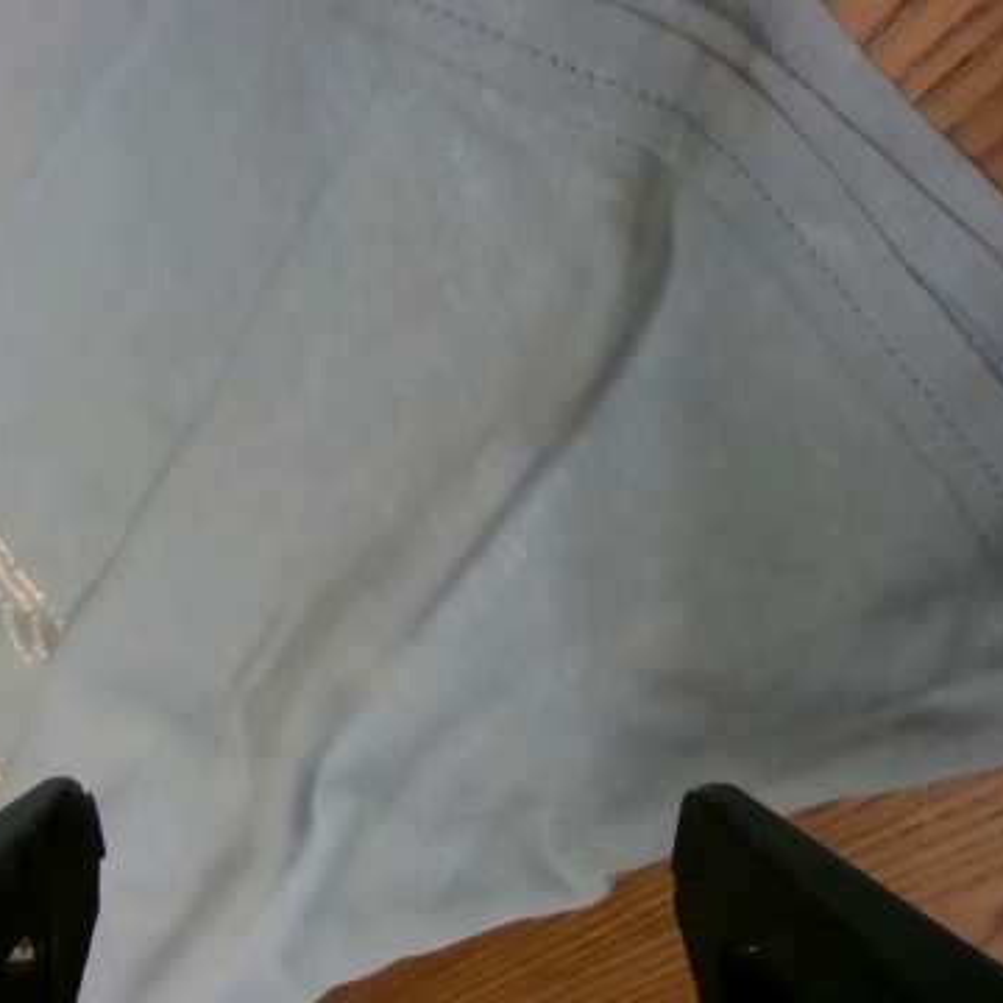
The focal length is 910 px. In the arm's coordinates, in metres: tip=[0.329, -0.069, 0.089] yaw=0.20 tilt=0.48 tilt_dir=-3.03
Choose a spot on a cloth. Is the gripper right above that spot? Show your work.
Cloth: pixel (408, 430)
Where the gripper would land: (622, 509)
Error right in the image ≈ -0.047 m
Error up in the image ≈ 0.009 m
Image right, in the arm's axes = (cos(yaw), sin(yaw)) = (cos(0.20), sin(0.20)) = (0.980, 0.199)
Image up, in the arm's axes = (-sin(yaw), cos(yaw)) = (-0.199, 0.980)
Move = error right × image right + error up × image up = -0.047 × (0.980, 0.199) + 0.009 × (-0.199, 0.980) = (-0.048, -0.001) m
New position = tip + move = (0.329, -0.069) + (-0.048, -0.001) = (0.281, -0.070) m
Length of the move = √((-0.048)² + (-0.001)²) = 0.048 m
Lined up (within 0.02 m)? 0.048 ≥ 0.02, so no
